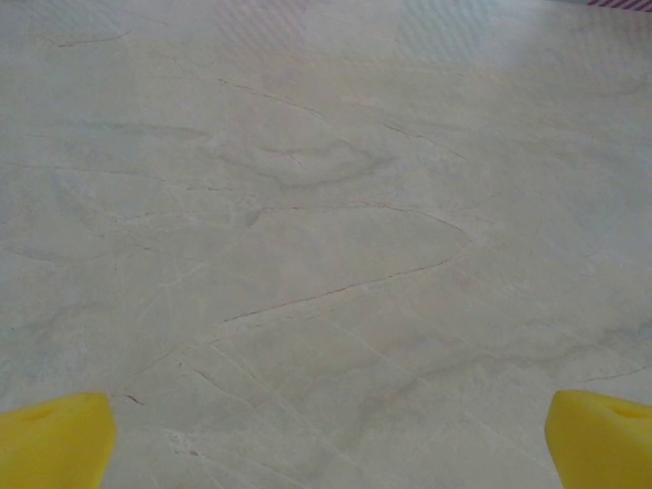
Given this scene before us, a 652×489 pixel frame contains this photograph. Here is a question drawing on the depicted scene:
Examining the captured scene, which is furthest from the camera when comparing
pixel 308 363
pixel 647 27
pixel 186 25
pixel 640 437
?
pixel 647 27

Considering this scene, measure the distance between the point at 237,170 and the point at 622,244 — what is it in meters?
0.194

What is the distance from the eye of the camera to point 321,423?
5.68 inches

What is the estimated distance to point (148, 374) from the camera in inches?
5.79

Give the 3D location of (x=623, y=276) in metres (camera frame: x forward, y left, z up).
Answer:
(0.200, -0.139, -0.015)

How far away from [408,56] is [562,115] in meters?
0.108

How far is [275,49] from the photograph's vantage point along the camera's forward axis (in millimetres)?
287

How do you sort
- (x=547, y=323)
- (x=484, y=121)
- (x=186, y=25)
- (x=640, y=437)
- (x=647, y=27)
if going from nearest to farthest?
(x=640, y=437) → (x=547, y=323) → (x=484, y=121) → (x=186, y=25) → (x=647, y=27)

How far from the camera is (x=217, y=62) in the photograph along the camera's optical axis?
10.61 inches

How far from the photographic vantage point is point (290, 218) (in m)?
0.198

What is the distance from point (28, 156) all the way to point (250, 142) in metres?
0.104

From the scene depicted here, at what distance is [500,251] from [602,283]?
0.048 meters

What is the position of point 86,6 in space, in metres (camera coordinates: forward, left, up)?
(0.292, 0.161, 0.161)

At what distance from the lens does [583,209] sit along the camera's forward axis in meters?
0.226

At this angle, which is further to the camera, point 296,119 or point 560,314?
point 296,119

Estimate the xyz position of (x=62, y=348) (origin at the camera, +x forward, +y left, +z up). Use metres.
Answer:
(0.149, 0.092, -0.036)

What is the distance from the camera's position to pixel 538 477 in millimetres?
141

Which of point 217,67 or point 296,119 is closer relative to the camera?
point 296,119

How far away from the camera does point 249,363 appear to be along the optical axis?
0.505 feet

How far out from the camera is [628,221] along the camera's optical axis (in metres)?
0.224

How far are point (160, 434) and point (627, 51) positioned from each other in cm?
42.4

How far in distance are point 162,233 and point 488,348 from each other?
0.465ft
